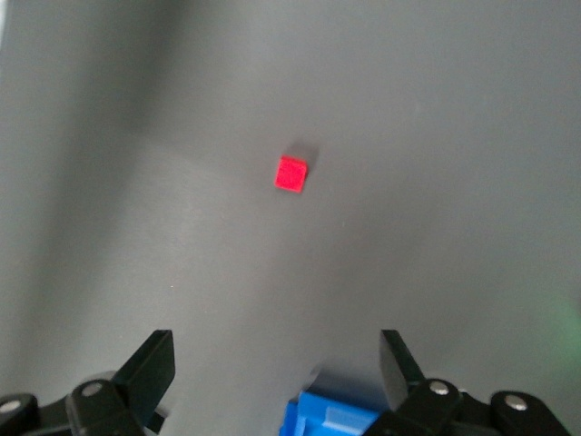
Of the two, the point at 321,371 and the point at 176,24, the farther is the point at 321,371.
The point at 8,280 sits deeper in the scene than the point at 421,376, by 44.5 centimeters.
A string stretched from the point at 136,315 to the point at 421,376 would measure 56.7 centimeters.
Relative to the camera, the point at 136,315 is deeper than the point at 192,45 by 14.8 centimeters.
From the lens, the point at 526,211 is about 50.8 centimeters away.
